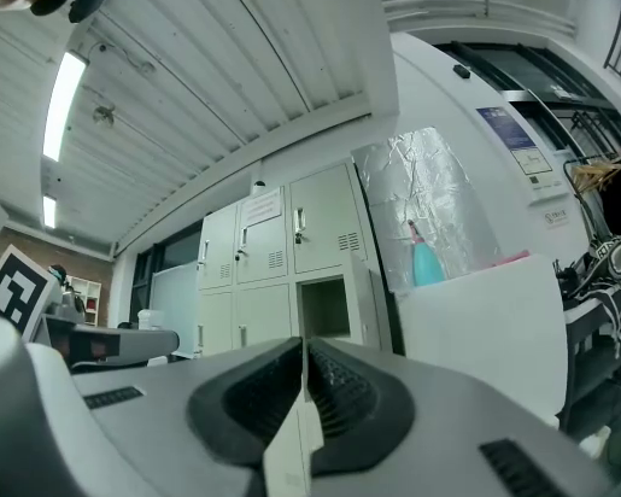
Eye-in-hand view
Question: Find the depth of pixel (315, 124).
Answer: 1.37 metres

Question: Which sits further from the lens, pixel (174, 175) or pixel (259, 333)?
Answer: Pixel (174, 175)

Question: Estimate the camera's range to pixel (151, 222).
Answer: 2.29 metres

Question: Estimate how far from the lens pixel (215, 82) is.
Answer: 1.02 metres

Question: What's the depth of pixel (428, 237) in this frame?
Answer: 0.57 metres

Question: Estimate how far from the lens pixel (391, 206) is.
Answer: 0.65 metres

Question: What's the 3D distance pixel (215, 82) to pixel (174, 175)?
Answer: 1.27 metres

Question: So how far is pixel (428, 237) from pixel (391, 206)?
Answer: 0.18 metres

